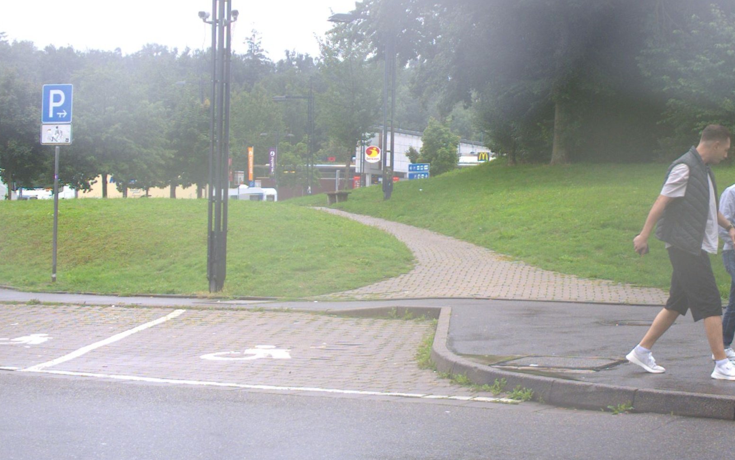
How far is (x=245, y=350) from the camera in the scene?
1630 cm

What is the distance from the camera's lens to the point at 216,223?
28.7m

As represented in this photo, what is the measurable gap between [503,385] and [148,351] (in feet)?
16.6

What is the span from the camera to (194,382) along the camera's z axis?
13.9 metres

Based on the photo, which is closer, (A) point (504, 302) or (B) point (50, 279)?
(A) point (504, 302)

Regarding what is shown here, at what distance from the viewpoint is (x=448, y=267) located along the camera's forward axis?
25324 mm

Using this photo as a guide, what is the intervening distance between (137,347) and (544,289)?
22.8 feet

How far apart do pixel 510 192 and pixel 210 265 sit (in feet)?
49.6

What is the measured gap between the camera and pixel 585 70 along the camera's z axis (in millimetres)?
45104

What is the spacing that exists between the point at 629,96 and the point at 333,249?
80.2 ft

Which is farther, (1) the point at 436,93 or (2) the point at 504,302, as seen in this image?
(1) the point at 436,93

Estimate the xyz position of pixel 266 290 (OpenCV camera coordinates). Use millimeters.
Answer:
(-1447, 865, 23406)

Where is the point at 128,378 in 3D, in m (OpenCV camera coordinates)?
(-2.07, 1.28, 14.08)

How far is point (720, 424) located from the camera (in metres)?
10.7

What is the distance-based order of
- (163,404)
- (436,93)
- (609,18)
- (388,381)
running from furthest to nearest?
(436,93) → (609,18) → (388,381) → (163,404)

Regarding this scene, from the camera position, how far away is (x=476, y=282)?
23.1 meters

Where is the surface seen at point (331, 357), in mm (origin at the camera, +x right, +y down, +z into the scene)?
(-343, 1213, 15659)

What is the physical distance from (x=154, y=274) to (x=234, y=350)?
9832 millimetres

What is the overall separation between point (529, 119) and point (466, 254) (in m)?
26.5

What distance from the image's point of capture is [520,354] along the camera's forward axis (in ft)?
46.6

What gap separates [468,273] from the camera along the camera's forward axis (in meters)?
24.3

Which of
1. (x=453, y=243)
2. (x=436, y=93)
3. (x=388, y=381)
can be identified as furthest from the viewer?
(x=436, y=93)

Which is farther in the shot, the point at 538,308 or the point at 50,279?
the point at 50,279
